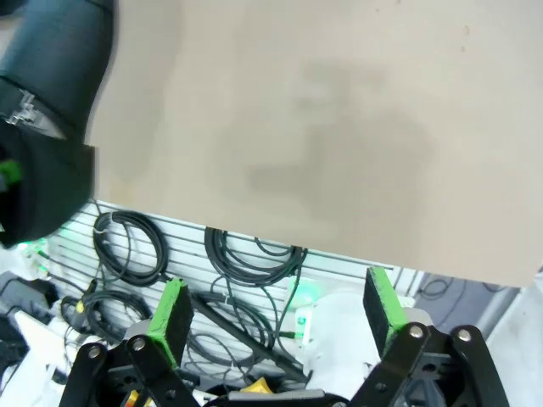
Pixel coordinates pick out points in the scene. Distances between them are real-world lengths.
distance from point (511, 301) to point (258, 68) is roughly one hundred seventy centimetres
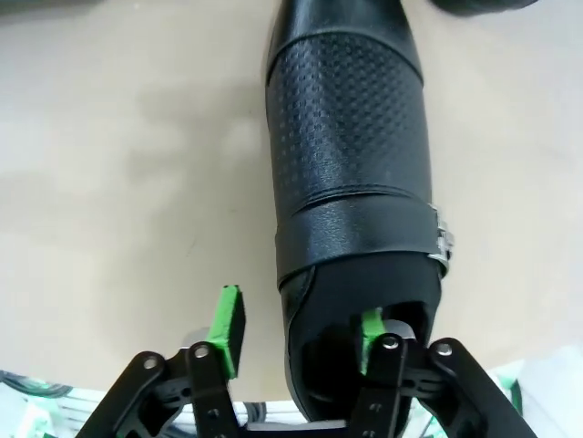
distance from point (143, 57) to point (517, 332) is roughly thirty-nine centimetres
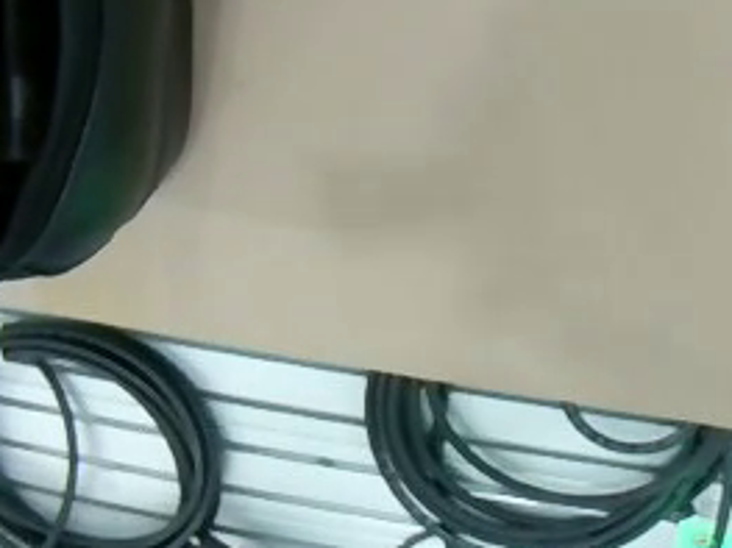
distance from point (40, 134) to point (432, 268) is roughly thirteen centimetres
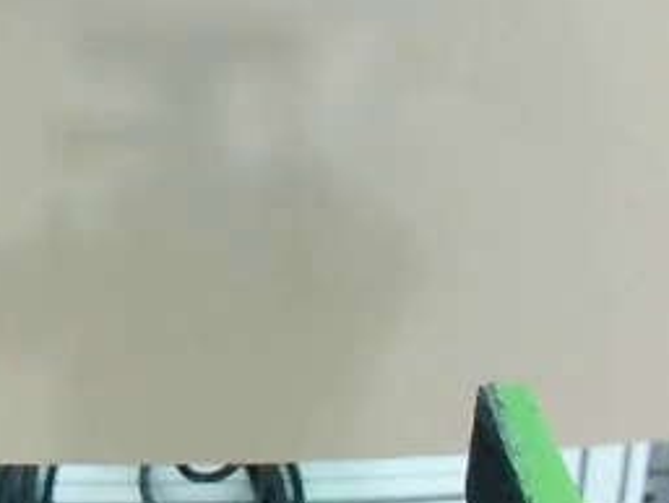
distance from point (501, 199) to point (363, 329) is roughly eight centimetres
